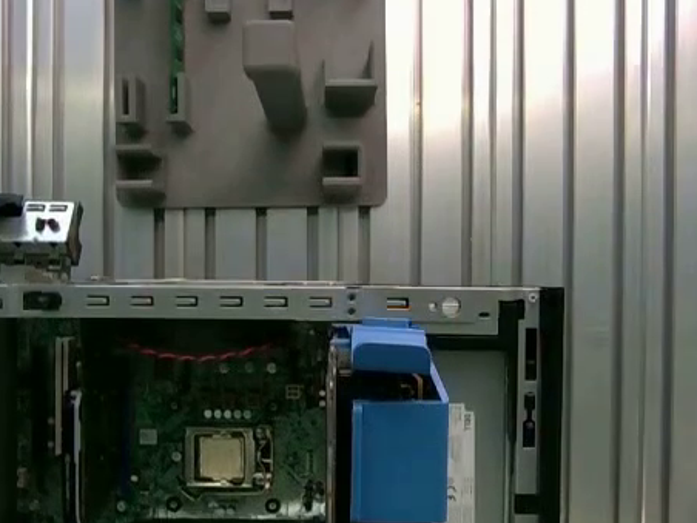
Prompt: For this image, determine the depth of point [147, 503]. I need it in meters.
Response: 0.445

Prompt: What depth would a depth sensor at the camera report for point [67, 341], in meters?
Response: 0.439

Prompt: what depth is point [352, 378] at
I need it in meters.
Response: 0.130

Prompt: camera to point [471, 192] distance pls
I need it in meters.
Response: 0.480

Prompt: How much distance separates the camera from point [333, 236], in meters?
Response: 0.473

